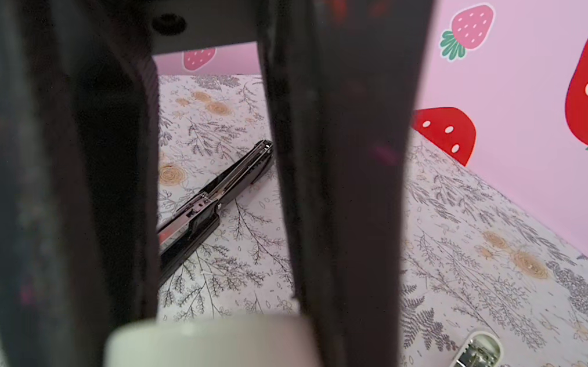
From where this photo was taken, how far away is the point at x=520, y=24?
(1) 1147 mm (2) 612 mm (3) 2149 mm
(2) 612 mm

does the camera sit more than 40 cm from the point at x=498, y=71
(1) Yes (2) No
(1) Yes

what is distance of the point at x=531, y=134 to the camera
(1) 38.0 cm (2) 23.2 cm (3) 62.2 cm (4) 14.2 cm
(3) 62.2 cm

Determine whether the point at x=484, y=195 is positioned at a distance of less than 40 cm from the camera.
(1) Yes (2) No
(2) No

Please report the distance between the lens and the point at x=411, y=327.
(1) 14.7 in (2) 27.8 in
(1) 14.7 in

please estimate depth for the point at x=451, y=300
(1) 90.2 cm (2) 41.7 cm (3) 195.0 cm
(2) 41.7 cm

